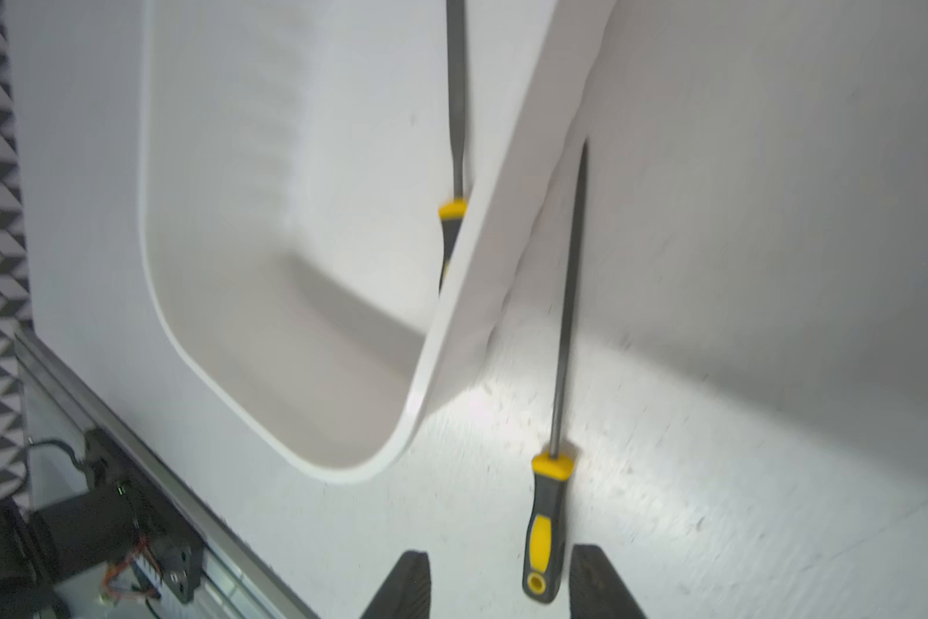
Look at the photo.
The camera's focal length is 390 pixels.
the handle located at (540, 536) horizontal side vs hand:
right
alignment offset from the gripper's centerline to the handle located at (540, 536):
right 35 mm, down 62 mm
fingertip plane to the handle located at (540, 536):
53 mm
